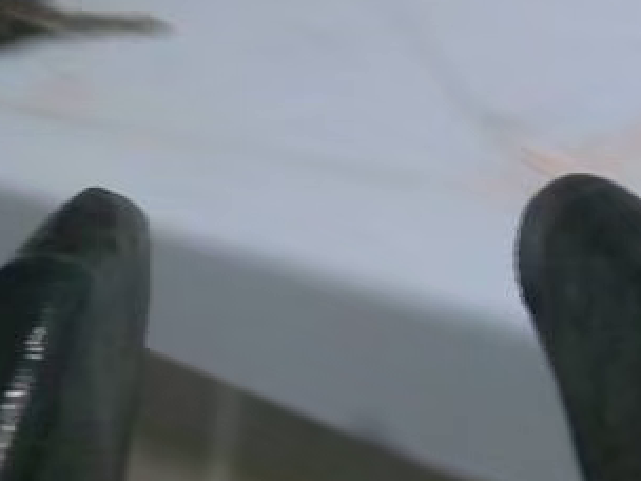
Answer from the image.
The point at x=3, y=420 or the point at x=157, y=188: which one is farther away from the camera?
The point at x=157, y=188.
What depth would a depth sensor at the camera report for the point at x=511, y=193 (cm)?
Approx. 18.3 centimeters.
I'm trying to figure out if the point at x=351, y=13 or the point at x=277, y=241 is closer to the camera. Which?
The point at x=277, y=241.
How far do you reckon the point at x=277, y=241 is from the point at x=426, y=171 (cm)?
Approx. 4.1 centimeters.
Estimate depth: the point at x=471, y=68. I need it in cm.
Approx. 24.1 centimeters.
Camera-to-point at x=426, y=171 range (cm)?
Approx. 19.6 centimeters.
